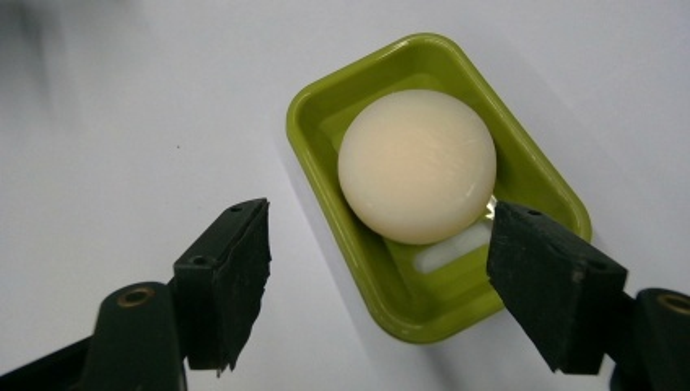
Work out how far the soap located at (417, 165) is from the camera's viewpoint. (in centimeters) Reply in plain English.
Looks like 14.4 cm.
What's the distance to the surface at (396, 217) from the camera position, in centimeters? Reply in plain English.
The depth is 14.4 cm.
Which is the far one, the dish located at (318, 153) or the surface at (116, 28)? Reply in plain English.
I think the surface at (116, 28).
Range to the surface at (140, 224), in centimeters? Reply in plain English.
It's 20.9 cm away.
